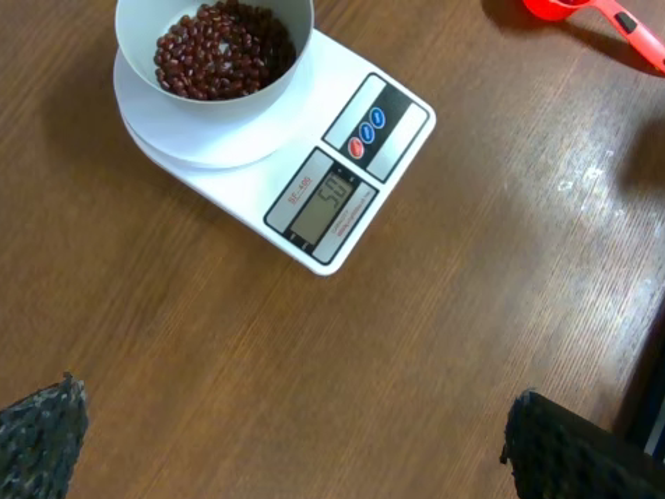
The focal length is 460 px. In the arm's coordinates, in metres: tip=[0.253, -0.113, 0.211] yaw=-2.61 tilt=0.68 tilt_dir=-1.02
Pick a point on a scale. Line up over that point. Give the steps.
Scale: at (331, 176)
Going straight down, the gripper lands at: (306, 375)
Offset right in the image: about 0.018 m
Offset up in the image: about 0.137 m
Image right, in the arm's axes = (cos(yaw), sin(yaw)) = (cos(-2.61), sin(-2.61)) = (-0.862, -0.507)
Image up, in the arm's axes = (-sin(yaw), cos(yaw)) = (0.507, -0.862)
Move = offset right * image right + offset up * image up = 0.018 * (-0.862, -0.507) + 0.137 * (0.507, -0.862) = (0.054, -0.127) m
Goal = tip + move = (0.253, -0.113) + (0.054, -0.127) = (0.307, -0.240) m
Length of the move = sqrt(0.054^2 + (-0.127)^2) = 0.138 m
Lined up to begin with (within 0.02 m)? 0.138 >= 0.02, so no
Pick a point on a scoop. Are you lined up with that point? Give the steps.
Scoop: at (647, 45)
Going straight down, the gripper lands at: (306, 375)
Offset right in the image: about 0.272 m
Offset up in the image: about 0.256 m
Image right, in the arm's axes = (cos(yaw), sin(yaw)) = (cos(-2.61), sin(-2.61)) = (-0.862, -0.507)
Image up, in the arm's axes = (-sin(yaw), cos(yaw)) = (0.507, -0.862)
Move = offset right * image right + offset up * image up = 0.272 * (-0.862, -0.507) + 0.256 * (0.507, -0.862) = (-0.105, -0.359) m
Goal = tip + move = (0.253, -0.113) + (-0.105, -0.359) = (0.148, -0.472) m
Length of the move = sqrt((-0.105)^2 + (-0.359)^2) = 0.374 m
Lined up (within 0.02 m)? 0.374 >= 0.02, so no
